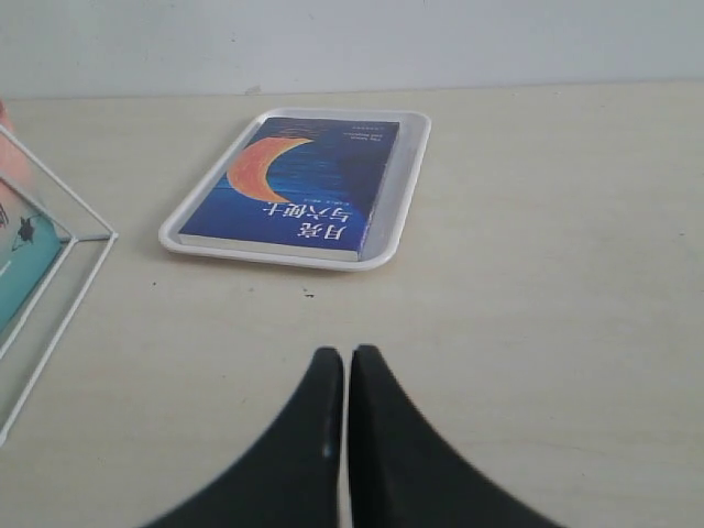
Given the spot at x=87, y=278 and the spot at x=524, y=135, return the one farther from the camera.
Answer: the spot at x=524, y=135
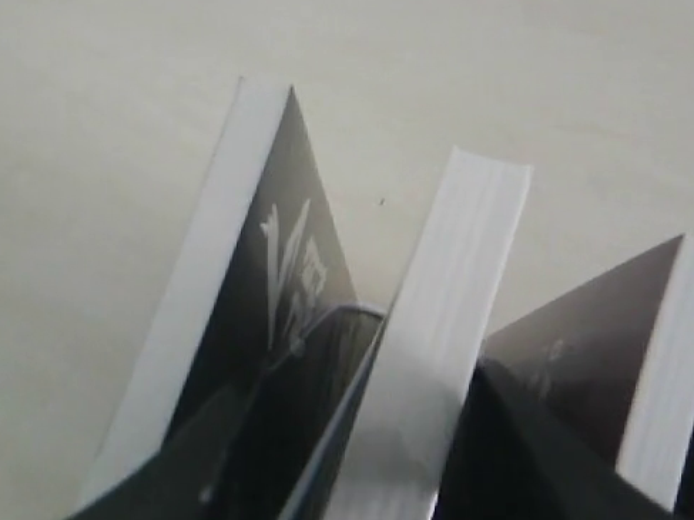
Given the spot at x=17, y=416 and the spot at x=379, y=19, return the one farther from the camera.
Answer: the spot at x=379, y=19
